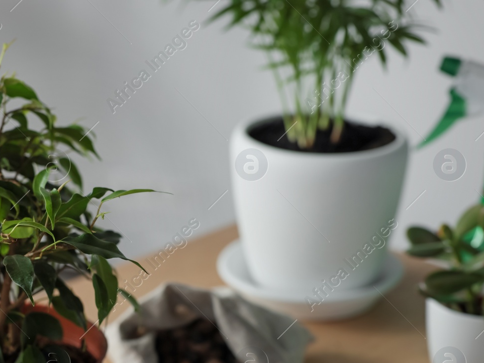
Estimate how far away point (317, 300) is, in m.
1.428
